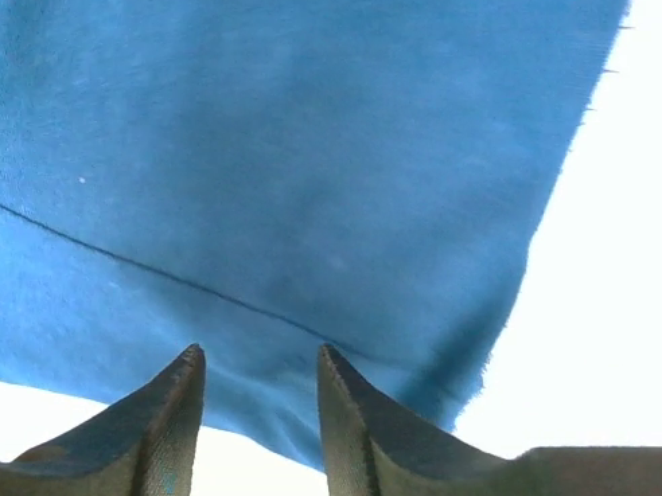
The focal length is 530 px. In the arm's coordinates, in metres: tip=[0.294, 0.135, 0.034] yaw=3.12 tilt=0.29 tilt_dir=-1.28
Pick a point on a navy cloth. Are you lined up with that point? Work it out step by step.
Navy cloth: at (106, 166)
Spot straight below the gripper: (265, 317)
Offset right in the picture ≈ -0.042 m
Offset up in the picture ≈ 0.048 m
Picture right, in the arm's axes = (cos(yaw), sin(yaw)) = (cos(3.12), sin(3.12)) = (-1.000, 0.022)
Picture up, in the arm's axes = (-sin(yaw), cos(yaw)) = (-0.022, -1.000)
Move = offset right * picture right + offset up * picture up = -0.042 * (-1.000, 0.022) + 0.048 * (-0.022, -1.000) = (0.041, -0.049) m
New position = tip + move = (0.294, 0.135) + (0.041, -0.049) = (0.335, 0.086) m
Distance to move = sqrt(0.041^2 + (-0.049)^2) = 0.064 m
Lined up (within 0.02 m)? 0.064 >= 0.02, so no
